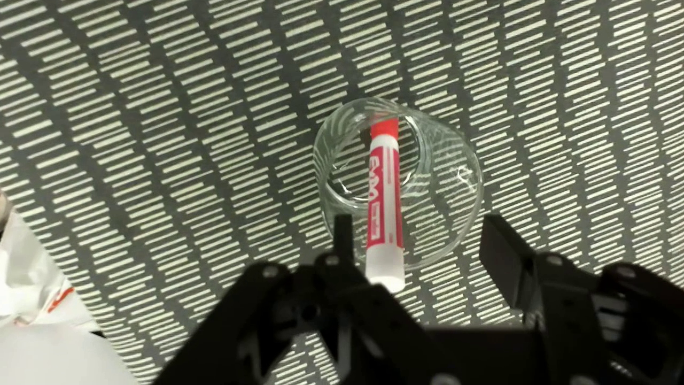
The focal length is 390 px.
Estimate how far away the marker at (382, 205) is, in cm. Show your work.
Actual span ≈ 1.7 cm
Opposite edges: (368, 206), (400, 204)
Apparent span = √((400 - 368)² + (206 - 204)²) = 32 px
Depth = focal length · actual span / apparent span = 390 · 1.7 / 32 = 20.7 cm
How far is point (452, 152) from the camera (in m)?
0.28
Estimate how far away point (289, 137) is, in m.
0.26
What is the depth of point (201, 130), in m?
0.25
